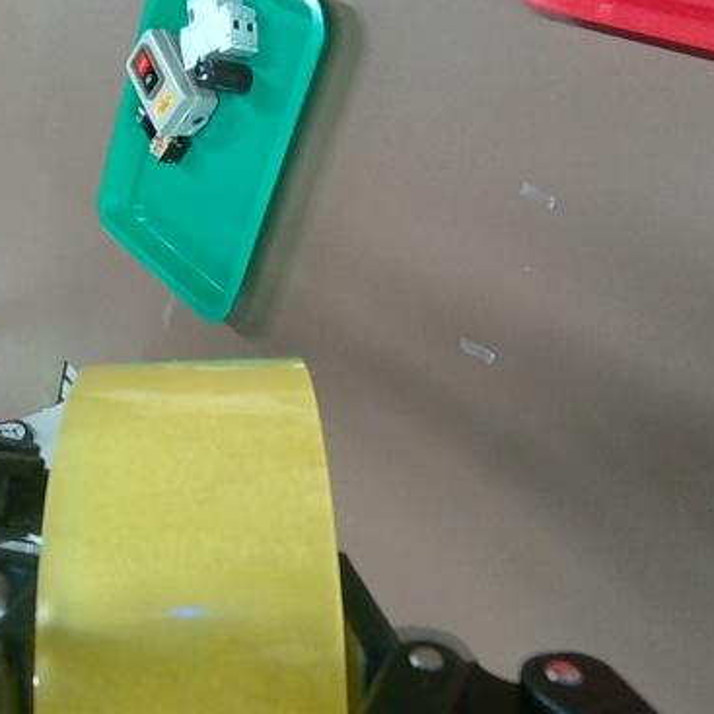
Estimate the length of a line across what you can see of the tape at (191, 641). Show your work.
Physical size ≈ 4.8 cm
Edge pixels: (41, 569), (337, 569)
Apparent size = 337 − 41 = 296 px
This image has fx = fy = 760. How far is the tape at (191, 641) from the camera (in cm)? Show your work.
Distance = focal length × physical size / apparent size = 760 × 4.8 / 296 = 12.3 cm
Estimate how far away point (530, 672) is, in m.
0.109
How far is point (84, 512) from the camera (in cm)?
12.7
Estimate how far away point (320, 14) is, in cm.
64.1
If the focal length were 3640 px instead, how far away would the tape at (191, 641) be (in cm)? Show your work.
Distance = focal length × physical size / apparent size = 3640 × 4.8 / 296 = 59.0 cm
